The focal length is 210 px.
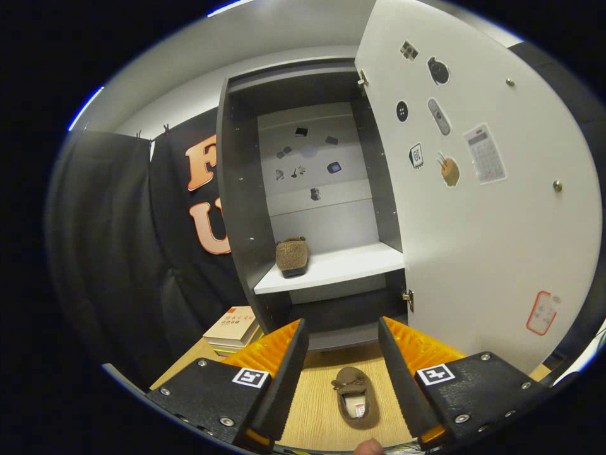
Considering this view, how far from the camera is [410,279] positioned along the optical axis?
13.49 inches

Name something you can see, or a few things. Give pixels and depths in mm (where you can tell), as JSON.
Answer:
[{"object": "white shelf", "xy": [341, 268], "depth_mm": 433}, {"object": "cabinet door", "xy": [486, 240], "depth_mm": 142}, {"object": "light wood worktop", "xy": [315, 392]}, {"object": "shoe cabinet", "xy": [246, 208], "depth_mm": 489}]

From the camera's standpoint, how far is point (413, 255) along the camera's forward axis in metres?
0.323

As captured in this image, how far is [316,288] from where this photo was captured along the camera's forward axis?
0.629 meters

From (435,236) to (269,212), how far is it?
0.522m

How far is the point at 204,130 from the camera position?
902 mm

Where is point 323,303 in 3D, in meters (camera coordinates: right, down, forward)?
(0.057, 0.271, 0.602)

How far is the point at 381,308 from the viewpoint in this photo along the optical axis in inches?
19.02

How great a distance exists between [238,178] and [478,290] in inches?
20.03

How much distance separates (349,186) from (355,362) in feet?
1.963

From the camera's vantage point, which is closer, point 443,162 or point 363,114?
point 443,162

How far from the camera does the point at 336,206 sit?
64.8cm

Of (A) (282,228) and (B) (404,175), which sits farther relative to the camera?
(A) (282,228)

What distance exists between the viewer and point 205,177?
89.6 cm

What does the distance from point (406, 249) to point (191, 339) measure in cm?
117.7

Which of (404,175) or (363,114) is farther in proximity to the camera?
(363,114)

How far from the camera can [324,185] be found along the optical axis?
0.649 m

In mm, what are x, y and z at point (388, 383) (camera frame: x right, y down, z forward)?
(170, 406, 304)
